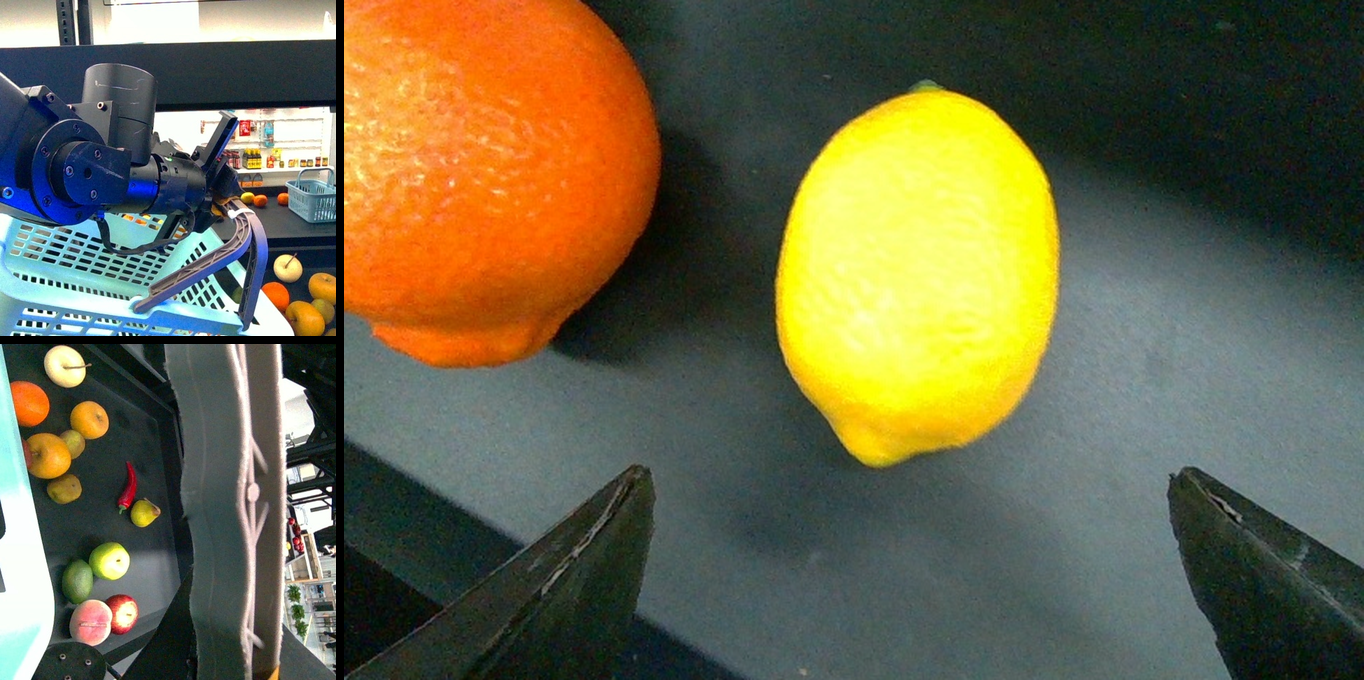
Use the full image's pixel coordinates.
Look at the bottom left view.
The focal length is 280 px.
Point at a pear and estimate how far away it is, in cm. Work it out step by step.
Location: (144, 513)
Endpoints: (133, 523), (152, 503)
Apparent size = √((152 − 133)² + (523 − 503)²) = 28 px
True size ≈ 7.5 cm
Depth = focal length × true size ÷ apparent size = 280 × 7.5 ÷ 28 = 75.0 cm
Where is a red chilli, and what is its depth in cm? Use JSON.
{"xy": [131, 489], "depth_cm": 75.0}
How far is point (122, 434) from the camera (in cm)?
79.5
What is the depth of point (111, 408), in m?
0.773
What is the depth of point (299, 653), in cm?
6.6
